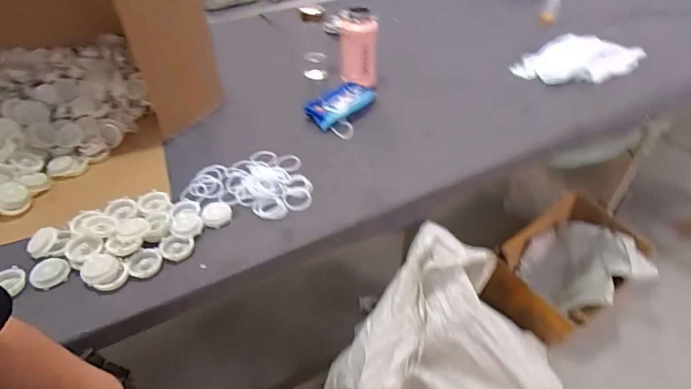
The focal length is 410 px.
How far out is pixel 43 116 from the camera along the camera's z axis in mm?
970

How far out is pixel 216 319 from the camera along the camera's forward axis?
1.413 meters

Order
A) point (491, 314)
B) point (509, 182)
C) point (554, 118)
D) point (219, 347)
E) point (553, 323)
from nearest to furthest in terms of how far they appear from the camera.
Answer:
point (491, 314) < point (554, 118) < point (553, 323) < point (219, 347) < point (509, 182)

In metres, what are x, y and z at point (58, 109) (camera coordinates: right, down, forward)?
(-0.709, -0.210, 1.018)

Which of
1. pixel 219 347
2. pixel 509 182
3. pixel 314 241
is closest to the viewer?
pixel 314 241

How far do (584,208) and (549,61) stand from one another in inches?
22.72

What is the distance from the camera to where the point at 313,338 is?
1.467 meters

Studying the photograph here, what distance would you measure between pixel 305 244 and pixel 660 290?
4.776 feet

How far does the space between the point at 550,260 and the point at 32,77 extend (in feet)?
5.528

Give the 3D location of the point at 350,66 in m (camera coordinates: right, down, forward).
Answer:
(0.015, -0.383, 1.232)

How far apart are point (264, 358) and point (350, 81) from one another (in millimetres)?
966

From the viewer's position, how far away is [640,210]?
6.588ft

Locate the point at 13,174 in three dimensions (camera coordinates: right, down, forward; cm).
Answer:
(-70.3, -4.3, 87.2)

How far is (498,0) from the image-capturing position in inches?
73.65

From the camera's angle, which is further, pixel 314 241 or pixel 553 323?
pixel 553 323

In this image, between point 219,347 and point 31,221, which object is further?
point 219,347

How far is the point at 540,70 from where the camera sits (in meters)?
1.303

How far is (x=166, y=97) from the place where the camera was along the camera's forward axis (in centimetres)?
103.6

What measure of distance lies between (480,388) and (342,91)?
2.651 feet

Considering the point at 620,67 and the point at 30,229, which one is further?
the point at 620,67

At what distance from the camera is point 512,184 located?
1.959 m

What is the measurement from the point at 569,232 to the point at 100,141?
1525 millimetres

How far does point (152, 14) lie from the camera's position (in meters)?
0.866
